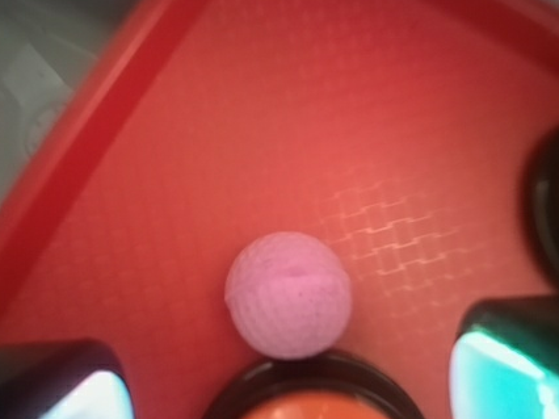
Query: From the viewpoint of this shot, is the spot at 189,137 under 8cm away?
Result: No.
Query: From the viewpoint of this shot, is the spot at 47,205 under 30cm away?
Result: Yes.
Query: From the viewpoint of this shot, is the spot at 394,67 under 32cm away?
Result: Yes.
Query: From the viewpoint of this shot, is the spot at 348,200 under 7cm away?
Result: No.
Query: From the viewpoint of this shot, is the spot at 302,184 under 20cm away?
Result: Yes.
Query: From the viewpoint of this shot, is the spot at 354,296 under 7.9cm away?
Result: No.
